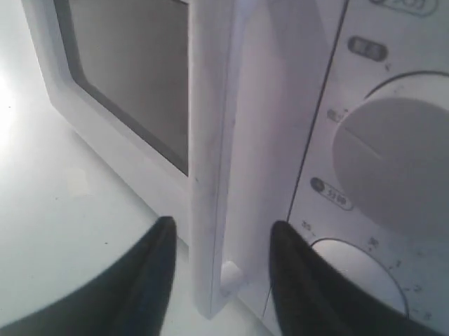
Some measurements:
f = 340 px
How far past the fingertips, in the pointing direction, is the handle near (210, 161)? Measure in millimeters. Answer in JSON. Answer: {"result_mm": 24}
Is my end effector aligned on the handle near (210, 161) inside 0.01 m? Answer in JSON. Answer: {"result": false}
